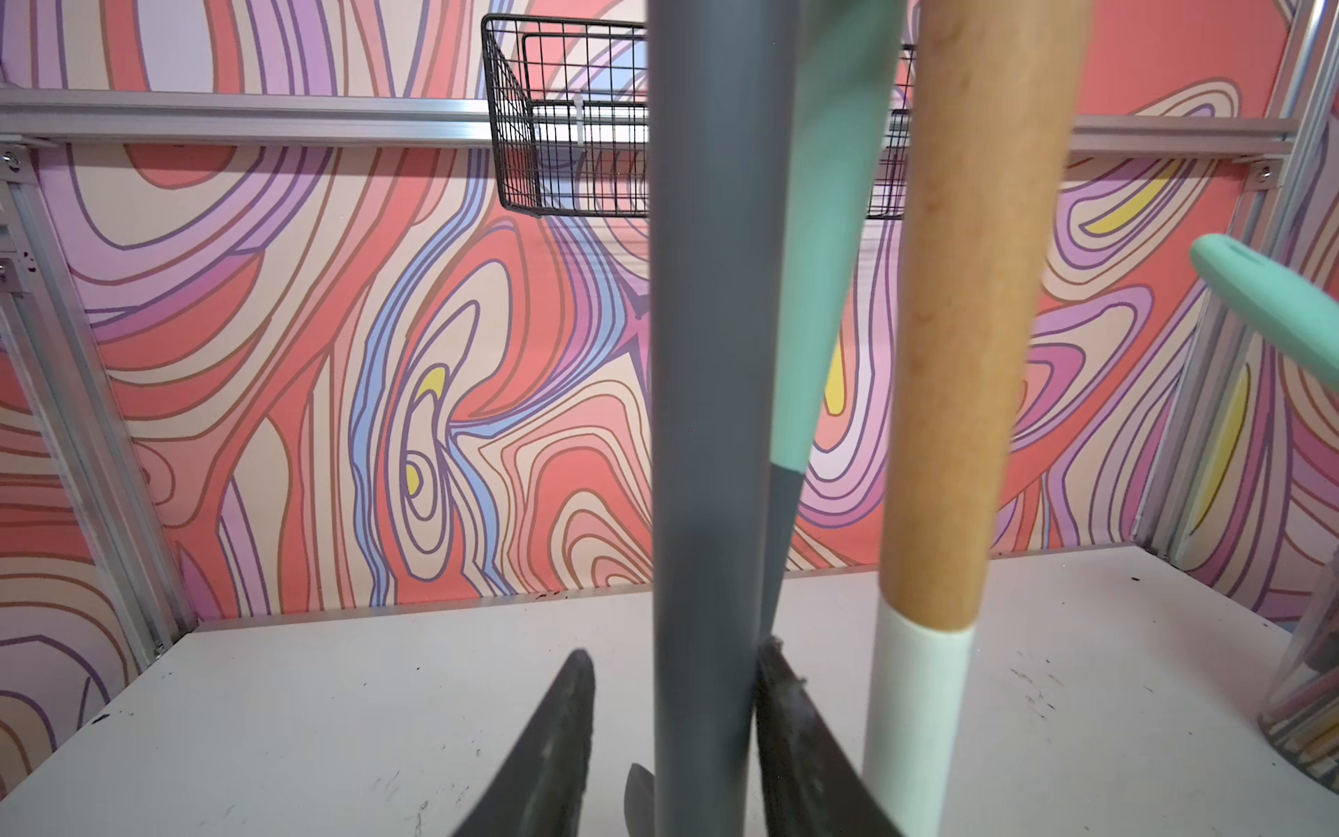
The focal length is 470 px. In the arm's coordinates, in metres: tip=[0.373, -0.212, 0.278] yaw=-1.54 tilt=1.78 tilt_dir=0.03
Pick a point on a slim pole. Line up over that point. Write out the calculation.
Slim pole: pixel (997, 54)
Spot straight below the gripper: below the image
Error right in the image: about 0.034 m
Error up in the image: about -0.019 m (measured parallel to the ground, though from here the point appears above the landing spot)
Image right, in the arm's axes = (cos(yaw), sin(yaw)) = (cos(-1.54), sin(-1.54)) = (0.031, -1.000)
Image up, in the arm's axes = (-sin(yaw), cos(yaw)) = (1.000, 0.031)
Move = error right * image right + error up * image up = 0.034 * (0.031, -1.000) + (-0.019) * (1.000, 0.031) = (-0.018, -0.035) m
Target = tip + move = (0.373, -0.212) + (-0.018, -0.035) = (0.355, -0.247) m
Length of the move = sqrt((-0.018)^2 + (-0.035)^2) = 0.039 m
Lined up to begin with (within 0.02 m)? 0.039 >= 0.02, so no
